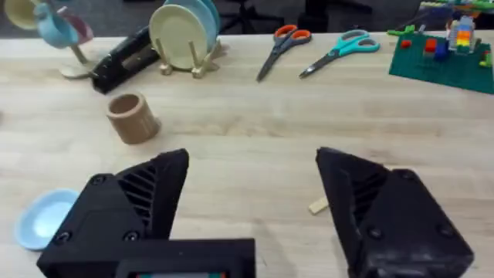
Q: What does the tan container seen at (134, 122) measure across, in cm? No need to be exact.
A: 6
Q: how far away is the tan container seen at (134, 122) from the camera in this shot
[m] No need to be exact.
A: 0.41
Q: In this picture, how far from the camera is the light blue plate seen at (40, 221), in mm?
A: 353
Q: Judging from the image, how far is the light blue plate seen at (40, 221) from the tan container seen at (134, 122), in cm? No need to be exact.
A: 17
